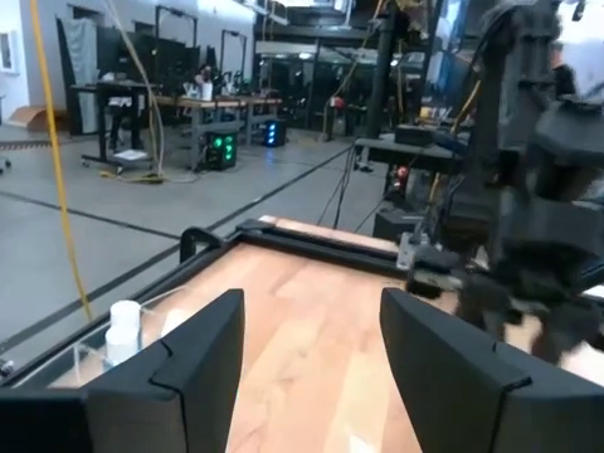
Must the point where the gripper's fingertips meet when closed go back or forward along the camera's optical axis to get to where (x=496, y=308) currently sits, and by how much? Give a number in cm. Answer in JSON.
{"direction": "forward", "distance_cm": 21.2}

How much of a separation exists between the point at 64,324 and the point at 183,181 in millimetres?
2673

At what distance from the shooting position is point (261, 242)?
741 millimetres

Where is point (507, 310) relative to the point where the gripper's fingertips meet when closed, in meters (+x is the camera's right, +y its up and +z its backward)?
(0.155, -0.044, -0.213)

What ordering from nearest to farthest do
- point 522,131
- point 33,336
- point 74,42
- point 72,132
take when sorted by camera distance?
point 522,131
point 33,336
point 74,42
point 72,132

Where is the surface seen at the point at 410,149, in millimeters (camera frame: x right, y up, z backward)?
(329, 235, -1269)

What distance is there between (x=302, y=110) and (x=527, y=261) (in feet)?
18.96

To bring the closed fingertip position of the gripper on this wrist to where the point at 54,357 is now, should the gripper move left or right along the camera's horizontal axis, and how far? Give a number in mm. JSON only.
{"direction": "left", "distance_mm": 241}

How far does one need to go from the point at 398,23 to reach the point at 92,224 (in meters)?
2.54

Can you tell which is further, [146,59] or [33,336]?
[146,59]

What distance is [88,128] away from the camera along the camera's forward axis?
530.1 centimetres

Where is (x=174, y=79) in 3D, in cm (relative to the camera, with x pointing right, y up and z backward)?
(-144.1, 164.9, -449.9)

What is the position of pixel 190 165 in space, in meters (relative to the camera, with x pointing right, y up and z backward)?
(-1.362, 0.742, -4.893)

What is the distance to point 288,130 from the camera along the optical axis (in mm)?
6129

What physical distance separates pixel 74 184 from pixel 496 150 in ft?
13.36

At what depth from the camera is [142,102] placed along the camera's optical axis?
4.43 m

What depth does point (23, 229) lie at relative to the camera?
266.1cm

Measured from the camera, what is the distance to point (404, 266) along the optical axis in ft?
2.25

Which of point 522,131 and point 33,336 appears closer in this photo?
point 522,131

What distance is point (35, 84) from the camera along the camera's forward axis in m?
5.04

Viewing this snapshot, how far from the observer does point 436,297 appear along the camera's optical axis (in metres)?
0.38

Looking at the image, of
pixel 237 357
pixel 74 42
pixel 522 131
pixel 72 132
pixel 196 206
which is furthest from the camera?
pixel 72 132

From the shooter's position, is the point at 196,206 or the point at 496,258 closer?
the point at 496,258

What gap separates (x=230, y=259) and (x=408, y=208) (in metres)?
3.45

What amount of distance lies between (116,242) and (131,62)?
8.173 feet

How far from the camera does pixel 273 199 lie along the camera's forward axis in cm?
405.6

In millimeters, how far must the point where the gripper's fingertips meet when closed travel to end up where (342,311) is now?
465
